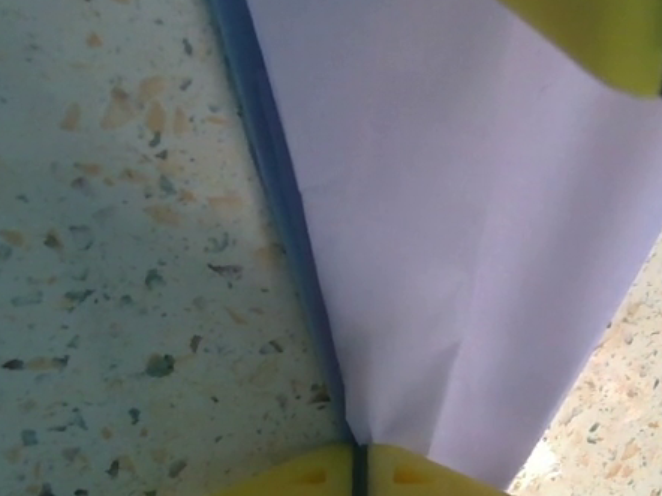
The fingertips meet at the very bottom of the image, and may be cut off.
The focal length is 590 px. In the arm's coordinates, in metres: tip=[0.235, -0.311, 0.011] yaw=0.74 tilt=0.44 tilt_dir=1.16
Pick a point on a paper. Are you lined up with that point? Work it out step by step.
Paper: at (490, 194)
Spot straight below the gripper: (355, 469)
Gap right in the picture ≈ 0.020 m
Gap up in the picture ≈ 0.044 m
Picture right, in the arm's axes = (cos(yaw), sin(yaw)) = (cos(0.74), sin(0.74)) = (0.738, 0.674)
Picture up, in the arm's axes = (-sin(yaw), cos(yaw)) = (-0.674, 0.738)
Move = gap right * picture right + gap up * picture up = 0.020 * (0.738, 0.674) + 0.044 * (-0.674, 0.738) = (-0.015, 0.046) m
Goal = tip + move = (0.235, -0.311) + (-0.015, 0.046) = (0.220, -0.265) m
Distance to move = sqrt((-0.015)^2 + 0.046^2) = 0.048 m
Lined up (within 0.02 m)? 0.048 >= 0.02, so no
